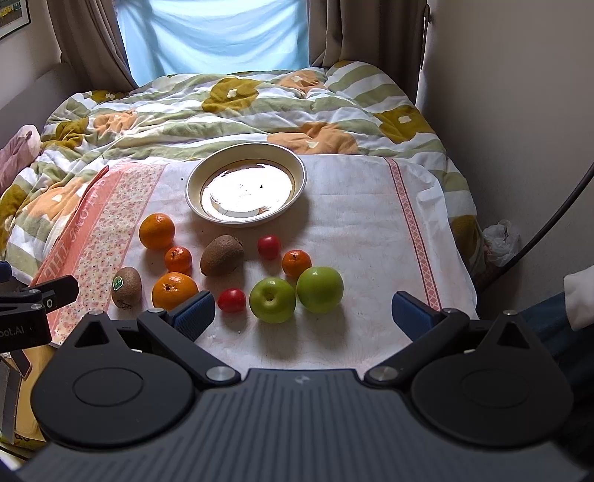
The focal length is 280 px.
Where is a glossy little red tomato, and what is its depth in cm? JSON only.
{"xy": [269, 246], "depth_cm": 36.6}
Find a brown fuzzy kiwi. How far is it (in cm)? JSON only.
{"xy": [221, 254], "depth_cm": 33.7}
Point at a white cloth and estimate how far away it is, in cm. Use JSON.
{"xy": [364, 230], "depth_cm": 40.9}
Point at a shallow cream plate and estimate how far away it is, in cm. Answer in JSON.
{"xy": [193, 185], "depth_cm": 44.4}
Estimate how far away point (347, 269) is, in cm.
36.7
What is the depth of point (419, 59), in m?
1.169
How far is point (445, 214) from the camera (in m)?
0.368
